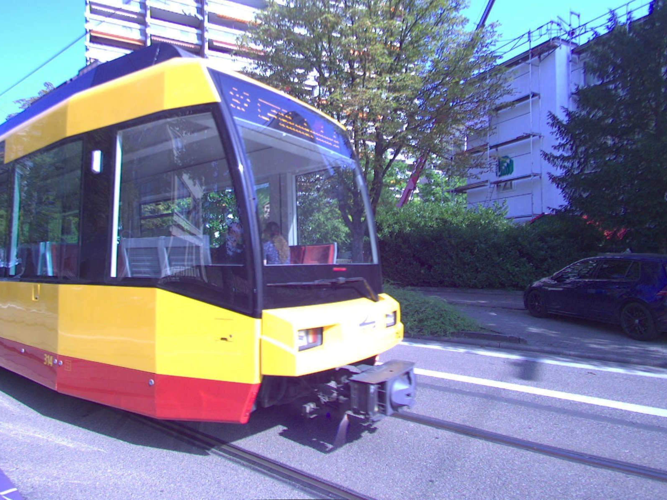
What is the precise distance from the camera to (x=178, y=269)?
268 centimetres

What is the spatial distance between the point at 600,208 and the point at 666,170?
160 centimetres

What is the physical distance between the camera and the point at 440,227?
1573 cm

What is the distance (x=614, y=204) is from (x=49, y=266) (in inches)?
524

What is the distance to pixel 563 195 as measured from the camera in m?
13.4

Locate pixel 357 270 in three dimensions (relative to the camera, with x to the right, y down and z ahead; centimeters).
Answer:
(12, 11, 225)

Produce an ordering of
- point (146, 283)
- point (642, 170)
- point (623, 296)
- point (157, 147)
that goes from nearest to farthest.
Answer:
point (157, 147) → point (146, 283) → point (623, 296) → point (642, 170)

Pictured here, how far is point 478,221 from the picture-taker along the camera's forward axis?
56.3ft

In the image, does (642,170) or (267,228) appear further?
(642,170)

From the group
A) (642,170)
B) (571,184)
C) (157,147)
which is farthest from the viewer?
(571,184)

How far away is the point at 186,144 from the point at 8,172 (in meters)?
3.65

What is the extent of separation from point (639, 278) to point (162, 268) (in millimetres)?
7869

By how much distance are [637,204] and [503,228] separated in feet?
19.6

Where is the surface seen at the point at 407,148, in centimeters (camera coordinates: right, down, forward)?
(70, -94, 402)

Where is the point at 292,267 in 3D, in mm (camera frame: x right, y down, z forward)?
(-236, 99, 2365)

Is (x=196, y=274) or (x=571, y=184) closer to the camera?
(x=196, y=274)

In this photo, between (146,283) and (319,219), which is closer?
(146,283)

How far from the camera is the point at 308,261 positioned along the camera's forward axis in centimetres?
247

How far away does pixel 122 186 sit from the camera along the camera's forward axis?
273 inches

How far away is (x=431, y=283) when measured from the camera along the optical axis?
270 centimetres

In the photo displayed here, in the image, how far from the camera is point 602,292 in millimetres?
8259

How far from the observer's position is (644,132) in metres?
12.1

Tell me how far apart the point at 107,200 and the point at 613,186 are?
12520 millimetres
